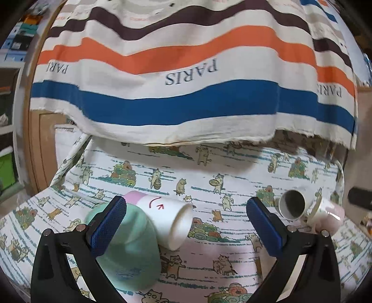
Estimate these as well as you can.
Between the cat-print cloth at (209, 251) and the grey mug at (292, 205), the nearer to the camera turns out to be the cat-print cloth.
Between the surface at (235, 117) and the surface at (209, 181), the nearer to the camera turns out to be the surface at (235, 117).
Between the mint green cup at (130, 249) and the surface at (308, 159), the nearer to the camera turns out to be the mint green cup at (130, 249).
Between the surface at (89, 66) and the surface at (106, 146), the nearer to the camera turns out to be the surface at (89, 66).
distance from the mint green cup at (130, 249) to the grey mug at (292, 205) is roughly 41.4 centimeters
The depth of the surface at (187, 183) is 35.2 centimeters.
